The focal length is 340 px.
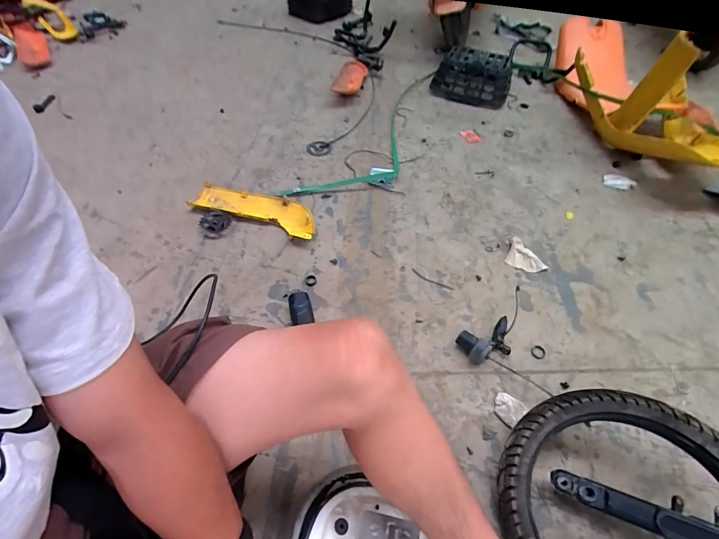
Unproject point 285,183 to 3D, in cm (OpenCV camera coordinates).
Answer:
(-21.3, -25.0, 97.8)

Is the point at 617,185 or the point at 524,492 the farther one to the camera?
the point at 617,185

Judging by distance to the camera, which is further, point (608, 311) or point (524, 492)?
point (608, 311)

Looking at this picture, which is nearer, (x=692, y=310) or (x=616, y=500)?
(x=616, y=500)

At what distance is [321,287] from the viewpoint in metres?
0.826

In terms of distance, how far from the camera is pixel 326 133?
1088mm

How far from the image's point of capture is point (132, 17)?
1524 millimetres

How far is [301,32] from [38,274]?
1.361 m

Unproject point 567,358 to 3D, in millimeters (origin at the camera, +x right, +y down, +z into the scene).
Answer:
(459, 197, 748)

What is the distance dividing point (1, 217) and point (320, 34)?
131.0cm

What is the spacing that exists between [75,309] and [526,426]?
653 mm

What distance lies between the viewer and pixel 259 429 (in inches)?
14.06

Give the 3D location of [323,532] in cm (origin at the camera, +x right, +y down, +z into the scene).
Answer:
(-5.1, 37.7, 48.5)

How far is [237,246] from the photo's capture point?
874 mm

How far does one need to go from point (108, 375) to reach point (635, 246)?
46.34 inches

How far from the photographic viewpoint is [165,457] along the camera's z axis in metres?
0.287

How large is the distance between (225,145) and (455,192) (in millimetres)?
722

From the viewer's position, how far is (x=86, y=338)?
0.238 meters

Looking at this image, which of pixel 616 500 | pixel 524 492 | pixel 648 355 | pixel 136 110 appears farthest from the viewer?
pixel 136 110

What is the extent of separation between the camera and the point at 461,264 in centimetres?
88.6

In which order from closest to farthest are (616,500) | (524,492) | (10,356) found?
1. (10,356)
2. (616,500)
3. (524,492)

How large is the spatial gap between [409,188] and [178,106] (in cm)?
85.5

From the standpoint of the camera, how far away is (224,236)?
0.884 metres
